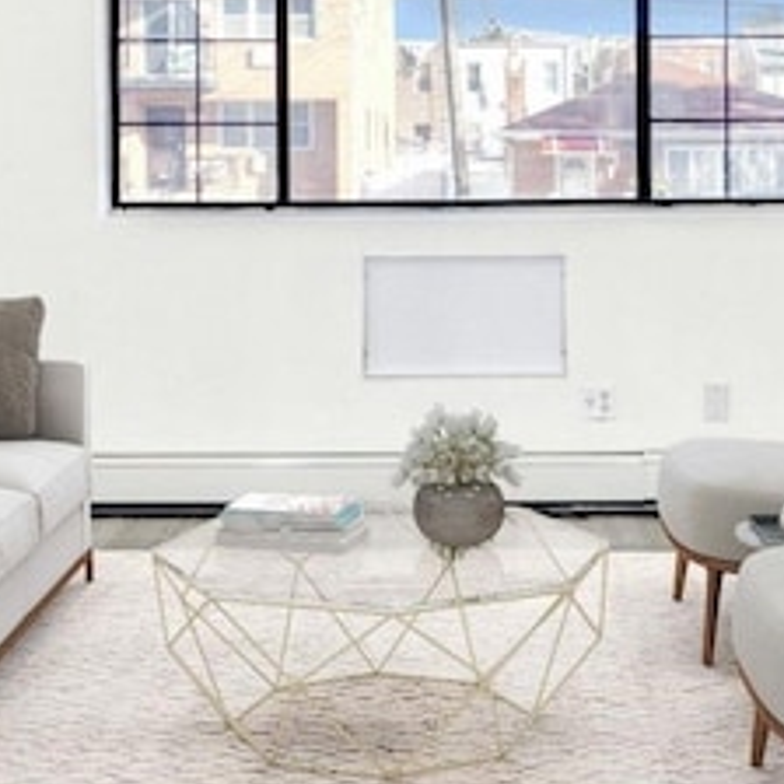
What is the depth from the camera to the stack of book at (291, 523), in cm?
374.8
